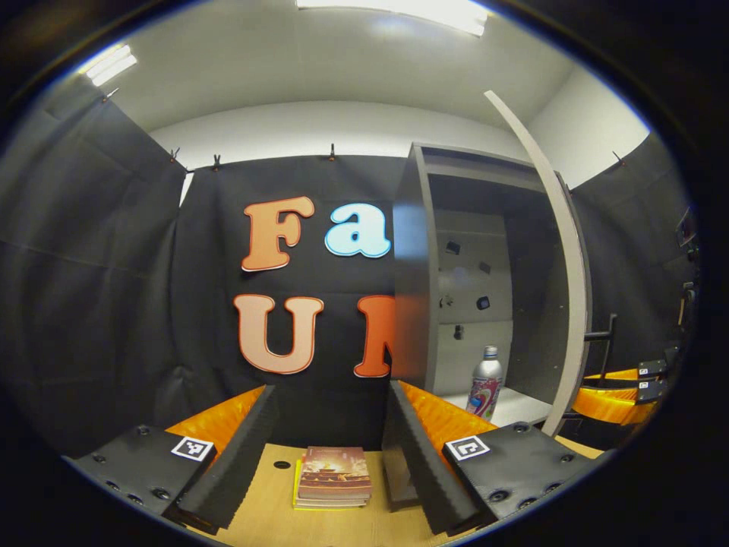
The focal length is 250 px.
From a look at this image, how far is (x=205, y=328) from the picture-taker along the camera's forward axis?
29.12 inches

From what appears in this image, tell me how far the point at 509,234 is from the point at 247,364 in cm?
101.0

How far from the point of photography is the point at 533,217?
1.781 feet

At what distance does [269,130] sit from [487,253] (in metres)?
1.922

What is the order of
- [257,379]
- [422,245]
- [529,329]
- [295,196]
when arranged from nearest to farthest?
[422,245] → [529,329] → [257,379] → [295,196]

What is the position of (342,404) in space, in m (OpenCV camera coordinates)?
(-0.060, 0.493, 0.697)

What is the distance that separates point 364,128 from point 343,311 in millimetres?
1683

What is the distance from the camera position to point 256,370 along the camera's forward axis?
71.9 centimetres

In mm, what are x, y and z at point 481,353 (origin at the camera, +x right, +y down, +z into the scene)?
(347, 258, 613)

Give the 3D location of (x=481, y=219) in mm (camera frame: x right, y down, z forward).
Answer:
(388, -196, 714)

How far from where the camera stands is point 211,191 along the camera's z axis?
33.58 inches

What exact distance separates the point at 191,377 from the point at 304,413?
45.1cm

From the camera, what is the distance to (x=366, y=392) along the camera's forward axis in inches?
27.68

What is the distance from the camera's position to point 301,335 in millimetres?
729

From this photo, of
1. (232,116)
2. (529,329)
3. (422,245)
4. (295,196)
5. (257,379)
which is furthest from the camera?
(232,116)

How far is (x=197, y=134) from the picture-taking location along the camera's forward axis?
152.1cm

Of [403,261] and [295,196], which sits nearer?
[403,261]

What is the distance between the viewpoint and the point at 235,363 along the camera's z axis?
2.389 feet

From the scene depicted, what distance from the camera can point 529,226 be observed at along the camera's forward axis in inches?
22.30

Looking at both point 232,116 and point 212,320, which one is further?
point 232,116

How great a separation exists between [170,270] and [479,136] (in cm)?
248.4

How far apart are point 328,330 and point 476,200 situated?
0.623 meters

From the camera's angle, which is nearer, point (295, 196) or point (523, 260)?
point (523, 260)
